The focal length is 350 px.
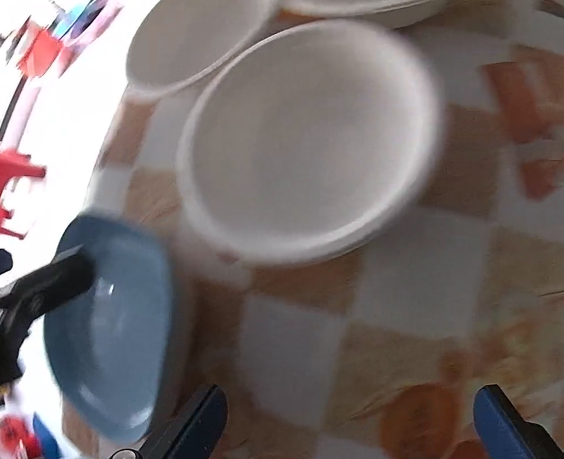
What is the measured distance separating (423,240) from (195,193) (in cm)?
14.0

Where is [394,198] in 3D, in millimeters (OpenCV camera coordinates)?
(51, -15, 153)

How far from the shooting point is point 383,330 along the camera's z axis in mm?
195

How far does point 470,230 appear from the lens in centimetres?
18.7

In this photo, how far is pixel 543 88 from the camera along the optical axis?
183mm

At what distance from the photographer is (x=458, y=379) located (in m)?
0.17

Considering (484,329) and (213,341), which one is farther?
(213,341)

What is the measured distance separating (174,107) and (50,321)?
221 millimetres

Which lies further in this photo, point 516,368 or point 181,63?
point 181,63

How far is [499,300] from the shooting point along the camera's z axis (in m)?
0.17

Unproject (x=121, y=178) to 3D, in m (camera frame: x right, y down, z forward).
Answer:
(-0.159, -0.055, 0.314)

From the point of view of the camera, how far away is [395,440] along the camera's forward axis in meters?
0.18

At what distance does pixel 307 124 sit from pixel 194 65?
13.8cm

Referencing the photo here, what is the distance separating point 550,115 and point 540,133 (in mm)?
19

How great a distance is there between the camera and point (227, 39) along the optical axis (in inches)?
11.19

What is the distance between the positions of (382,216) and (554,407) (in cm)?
16.1

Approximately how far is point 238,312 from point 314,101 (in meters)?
0.15

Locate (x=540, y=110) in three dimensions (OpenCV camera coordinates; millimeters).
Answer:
(170, -93, 182)

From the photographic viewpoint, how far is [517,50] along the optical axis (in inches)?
7.68

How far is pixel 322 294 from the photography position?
8.47 inches

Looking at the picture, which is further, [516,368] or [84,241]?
[84,241]
